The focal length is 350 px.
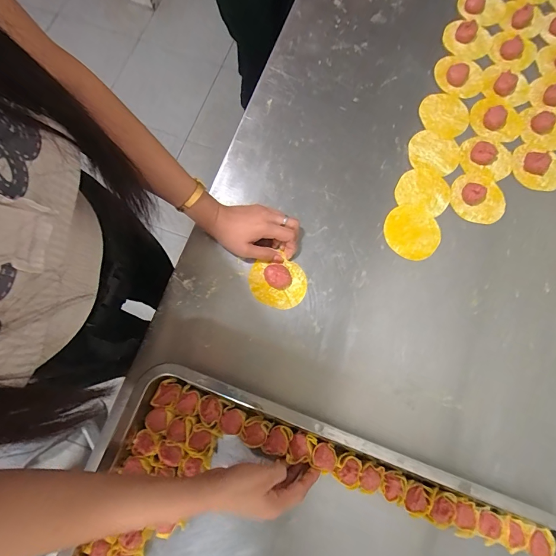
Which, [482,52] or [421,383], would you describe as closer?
[421,383]

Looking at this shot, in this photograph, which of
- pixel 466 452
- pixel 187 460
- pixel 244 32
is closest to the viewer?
pixel 187 460

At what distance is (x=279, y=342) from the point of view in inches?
19.18

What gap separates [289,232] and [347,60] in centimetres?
35.3

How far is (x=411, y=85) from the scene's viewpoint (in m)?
0.602

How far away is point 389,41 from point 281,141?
0.287m

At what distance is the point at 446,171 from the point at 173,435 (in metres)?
0.548

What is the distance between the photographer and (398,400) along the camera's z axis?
0.473 meters

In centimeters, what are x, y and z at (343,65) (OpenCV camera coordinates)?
(11.3, -36.7, 61.0)

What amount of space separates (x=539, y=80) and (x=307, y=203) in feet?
1.503

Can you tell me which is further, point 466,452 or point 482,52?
point 482,52

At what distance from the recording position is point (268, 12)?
3.007 feet

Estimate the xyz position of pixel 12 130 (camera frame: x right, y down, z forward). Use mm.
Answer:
(-144, -80, 191)

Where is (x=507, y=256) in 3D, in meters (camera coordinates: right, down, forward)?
(0.341, -0.031, 0.525)

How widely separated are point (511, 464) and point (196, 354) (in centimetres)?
44.2

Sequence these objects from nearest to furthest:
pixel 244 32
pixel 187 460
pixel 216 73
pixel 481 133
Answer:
pixel 187 460, pixel 481 133, pixel 244 32, pixel 216 73

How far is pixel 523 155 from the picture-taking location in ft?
1.840

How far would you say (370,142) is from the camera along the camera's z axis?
0.572 m

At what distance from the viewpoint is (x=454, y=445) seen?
0.463m

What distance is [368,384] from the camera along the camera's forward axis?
47.6cm

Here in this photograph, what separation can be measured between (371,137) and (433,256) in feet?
0.714

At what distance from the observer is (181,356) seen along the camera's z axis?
1.576ft
